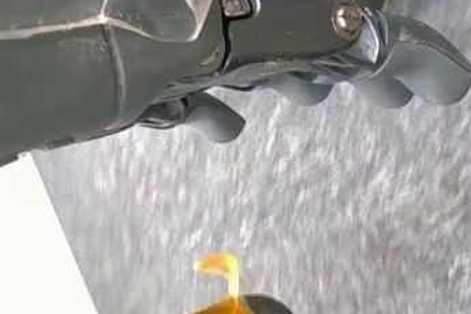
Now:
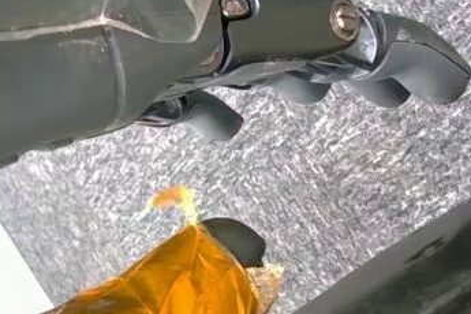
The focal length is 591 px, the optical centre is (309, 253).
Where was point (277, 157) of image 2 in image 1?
[331, 203]
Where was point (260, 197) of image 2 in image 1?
[308, 239]
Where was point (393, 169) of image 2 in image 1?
[446, 233]
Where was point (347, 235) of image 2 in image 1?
[390, 291]
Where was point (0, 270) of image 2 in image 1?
[50, 271]
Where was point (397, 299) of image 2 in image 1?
out of view
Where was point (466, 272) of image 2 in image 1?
out of view
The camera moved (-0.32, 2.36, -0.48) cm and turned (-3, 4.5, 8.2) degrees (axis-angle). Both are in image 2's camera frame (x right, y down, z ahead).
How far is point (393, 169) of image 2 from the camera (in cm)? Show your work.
In image 1: (446, 233)
Lens distortion: small
With the camera's turn undone = (446, 233) rotated by (3, -4.5, -8.2) degrees = (392, 187)
Disparity in y = 187 − 169 = 18 px
Pixels from centre = 187 − 253 = -66 px
Depth = (focal length × move down − pixels from centre × move ahead) ÷ disparity = (591 × 2.36 − (-66) × (-0.48)) ÷ 18 = (1394.76 − 31.68) ÷ 18 = 1363.08 ÷ 18 = 75.7 cm
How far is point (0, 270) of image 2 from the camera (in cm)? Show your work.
In image 1: (50, 271)
Lens distortion: small
With the camera's turn undone = (50, 271) rotated by (3, -4.5, -8.2) degrees = (-3, 282)
Disparity in y = 282 − 270 = 12 px
Pixels from centre = 282 − 253 = 29 px
Depth = (focal length × move down − pixels from centre × move ahead) ÷ disparity = (591 × 2.36 − 29 × (-0.48)) ÷ 12 = (1394.76 − (-13.92)) ÷ 12 = 1408.68 ÷ 12 = 117.4 cm
